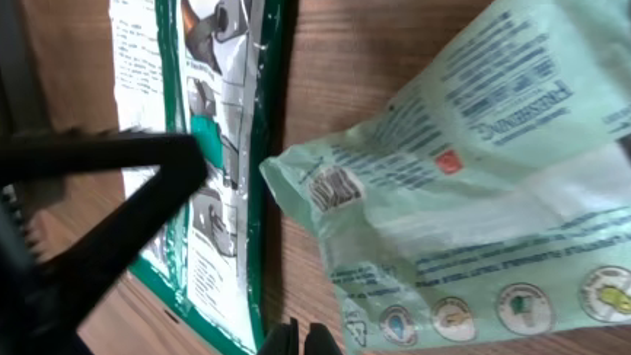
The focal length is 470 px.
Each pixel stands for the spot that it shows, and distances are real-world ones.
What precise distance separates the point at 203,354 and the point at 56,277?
224mm

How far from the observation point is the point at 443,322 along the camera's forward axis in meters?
0.125

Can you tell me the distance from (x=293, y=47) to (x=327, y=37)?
0.72 inches

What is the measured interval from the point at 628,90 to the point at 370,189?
67mm

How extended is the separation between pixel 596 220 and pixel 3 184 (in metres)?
0.136

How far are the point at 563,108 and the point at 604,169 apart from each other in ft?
0.046

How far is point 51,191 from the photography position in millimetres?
471

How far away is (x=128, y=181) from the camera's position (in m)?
0.312

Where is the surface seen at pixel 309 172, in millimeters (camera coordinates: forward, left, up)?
(157, 2, 2)

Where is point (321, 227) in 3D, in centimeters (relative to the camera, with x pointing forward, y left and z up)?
(15.7, -0.2, -1.7)

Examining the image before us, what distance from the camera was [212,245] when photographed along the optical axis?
0.815ft

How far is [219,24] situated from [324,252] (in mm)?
101

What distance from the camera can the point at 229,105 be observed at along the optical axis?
193 millimetres

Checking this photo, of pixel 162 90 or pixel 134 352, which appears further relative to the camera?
pixel 134 352

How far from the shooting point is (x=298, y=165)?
16.1cm

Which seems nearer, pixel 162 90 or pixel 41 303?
pixel 41 303

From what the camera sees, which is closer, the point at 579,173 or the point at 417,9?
the point at 579,173

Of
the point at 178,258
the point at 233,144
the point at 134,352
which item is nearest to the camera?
the point at 233,144

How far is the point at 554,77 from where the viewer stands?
0.095 meters

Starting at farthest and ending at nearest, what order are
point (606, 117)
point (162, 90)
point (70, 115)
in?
1. point (70, 115)
2. point (162, 90)
3. point (606, 117)

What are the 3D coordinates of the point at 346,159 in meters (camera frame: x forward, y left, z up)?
(0.142, -0.009, 0.005)

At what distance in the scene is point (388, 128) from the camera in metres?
0.127

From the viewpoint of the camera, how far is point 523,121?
0.327ft
